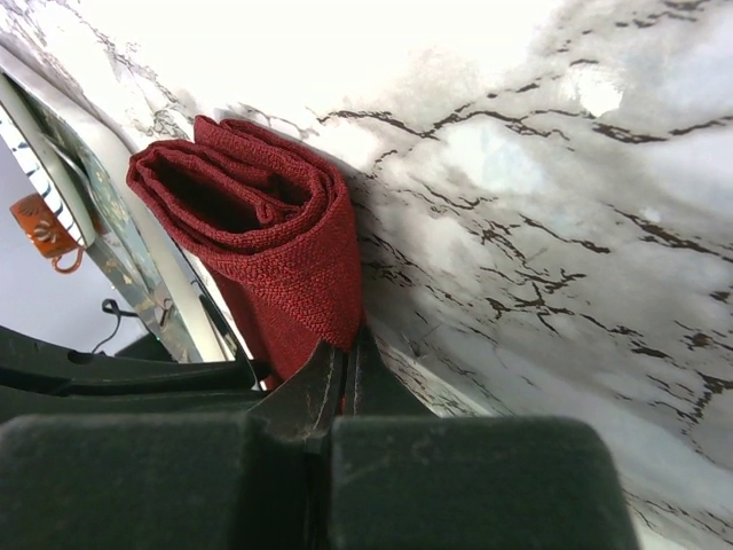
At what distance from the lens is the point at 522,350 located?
4.09 inches

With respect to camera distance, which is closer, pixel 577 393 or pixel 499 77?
pixel 499 77

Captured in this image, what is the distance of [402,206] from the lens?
4.23 inches

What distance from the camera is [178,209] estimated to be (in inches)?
4.45

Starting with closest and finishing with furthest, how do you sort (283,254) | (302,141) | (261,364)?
(283,254), (302,141), (261,364)

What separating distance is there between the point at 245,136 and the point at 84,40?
0.480 ft

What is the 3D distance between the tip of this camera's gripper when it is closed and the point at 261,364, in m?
0.08

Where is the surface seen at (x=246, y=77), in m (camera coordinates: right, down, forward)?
(-0.035, -0.056, 0.126)

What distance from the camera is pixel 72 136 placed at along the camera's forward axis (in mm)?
315

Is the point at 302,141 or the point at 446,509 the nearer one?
the point at 446,509

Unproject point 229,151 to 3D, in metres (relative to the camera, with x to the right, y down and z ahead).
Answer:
(-0.040, -0.036, 0.129)

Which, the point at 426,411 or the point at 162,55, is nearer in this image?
the point at 426,411

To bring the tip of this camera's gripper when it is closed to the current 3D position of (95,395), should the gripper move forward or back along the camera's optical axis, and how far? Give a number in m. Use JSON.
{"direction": "forward", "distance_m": 0.021}

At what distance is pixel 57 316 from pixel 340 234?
0.82 metres

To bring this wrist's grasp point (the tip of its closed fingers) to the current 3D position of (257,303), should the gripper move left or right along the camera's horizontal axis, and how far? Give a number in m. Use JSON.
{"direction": "left", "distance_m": 0.035}

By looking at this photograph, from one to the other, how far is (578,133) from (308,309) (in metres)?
0.07

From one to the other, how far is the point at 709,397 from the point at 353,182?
0.09 m

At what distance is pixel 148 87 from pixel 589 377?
0.19 m

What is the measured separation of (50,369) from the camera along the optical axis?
0.16m

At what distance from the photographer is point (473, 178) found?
0.09 metres

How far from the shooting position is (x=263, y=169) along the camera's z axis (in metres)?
0.12

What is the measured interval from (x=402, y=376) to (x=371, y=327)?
2.1 cm

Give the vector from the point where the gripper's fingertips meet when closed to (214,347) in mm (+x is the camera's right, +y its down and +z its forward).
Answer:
(-111, 34, 191)

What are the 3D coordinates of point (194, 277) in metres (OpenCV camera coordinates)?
(-0.118, 0.000, 0.301)

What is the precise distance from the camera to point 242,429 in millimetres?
37

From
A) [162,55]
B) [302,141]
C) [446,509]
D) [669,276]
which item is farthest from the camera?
[162,55]

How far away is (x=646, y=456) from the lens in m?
0.09
